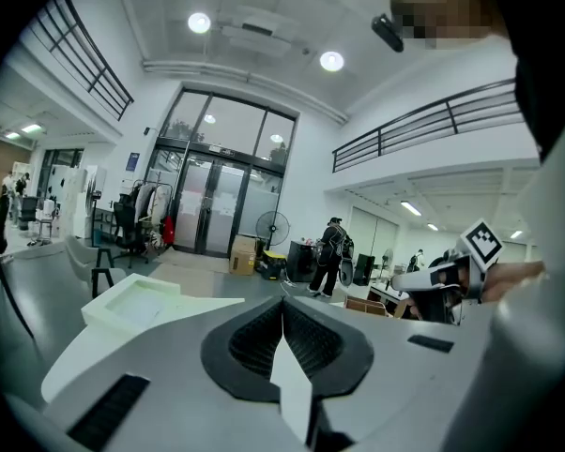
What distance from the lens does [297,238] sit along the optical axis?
3704mm

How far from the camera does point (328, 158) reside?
12.876 ft

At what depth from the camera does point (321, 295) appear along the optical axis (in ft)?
8.410

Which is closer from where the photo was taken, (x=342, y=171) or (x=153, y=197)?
(x=153, y=197)

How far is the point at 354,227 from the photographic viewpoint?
4.538 m

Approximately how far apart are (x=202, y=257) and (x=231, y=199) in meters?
1.579

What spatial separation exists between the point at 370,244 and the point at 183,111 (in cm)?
746.4

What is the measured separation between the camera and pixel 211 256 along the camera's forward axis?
3.253m

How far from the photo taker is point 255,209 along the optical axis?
142.14 inches

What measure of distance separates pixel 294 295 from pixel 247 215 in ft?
7.317

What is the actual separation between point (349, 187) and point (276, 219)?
2005 millimetres

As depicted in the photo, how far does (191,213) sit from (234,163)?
1.633 metres

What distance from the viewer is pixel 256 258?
334.7cm

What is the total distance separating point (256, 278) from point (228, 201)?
1.974m

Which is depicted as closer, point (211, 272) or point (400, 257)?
point (211, 272)

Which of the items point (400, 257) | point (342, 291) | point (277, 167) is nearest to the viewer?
point (342, 291)

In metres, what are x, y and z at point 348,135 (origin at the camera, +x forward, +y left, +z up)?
(3.542, -1.940, 2.657)

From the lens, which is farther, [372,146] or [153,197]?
[372,146]

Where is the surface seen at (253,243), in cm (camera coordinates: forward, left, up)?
(325.8, 66.9, -40.7)

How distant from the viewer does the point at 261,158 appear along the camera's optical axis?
356.7 centimetres

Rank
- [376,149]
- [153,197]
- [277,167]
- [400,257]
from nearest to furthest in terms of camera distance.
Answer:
[153,197] < [376,149] < [277,167] < [400,257]

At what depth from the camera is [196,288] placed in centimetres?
176.5

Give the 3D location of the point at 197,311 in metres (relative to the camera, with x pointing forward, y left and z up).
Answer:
(0.447, 0.328, -0.333)
